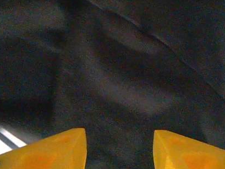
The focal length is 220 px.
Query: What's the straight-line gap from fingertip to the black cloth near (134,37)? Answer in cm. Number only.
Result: 8.5
